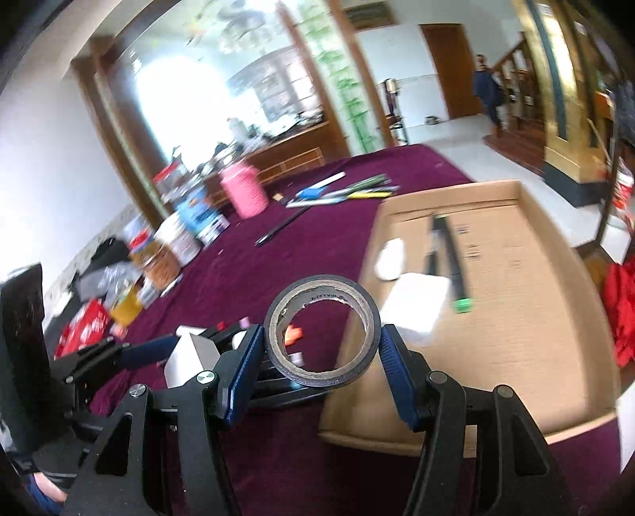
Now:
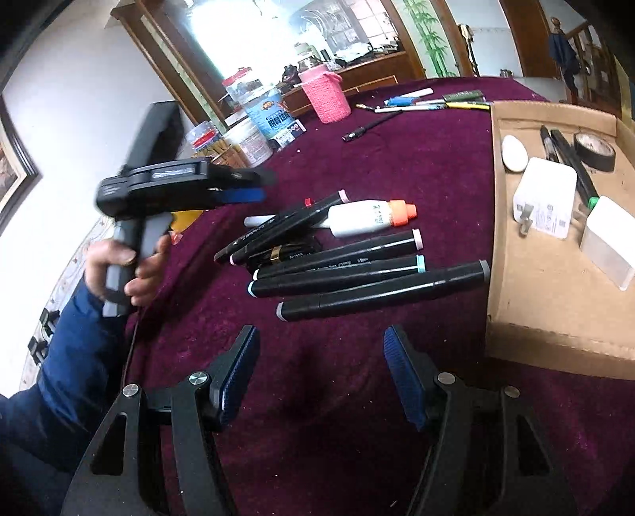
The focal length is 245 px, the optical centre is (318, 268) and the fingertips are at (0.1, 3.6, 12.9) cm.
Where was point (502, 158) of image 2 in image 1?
[376, 270]
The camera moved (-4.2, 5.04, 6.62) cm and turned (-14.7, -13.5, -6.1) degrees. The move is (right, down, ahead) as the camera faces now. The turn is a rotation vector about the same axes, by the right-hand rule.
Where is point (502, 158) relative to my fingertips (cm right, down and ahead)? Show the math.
Same point in image 1: (376, 270)
Lens distortion: too large to triangulate
Depth ≈ 15.9 cm
Right of the camera ≈ 16.8 cm
Down from the camera ≈ -10.1 cm
From the fingertips = (right, down, depth) - fingertips = (16.8, -10.1, 15.9) - (0.1, 3.6, 12.9) = (16.7, -13.7, 3.0) cm
Between the fingers? no
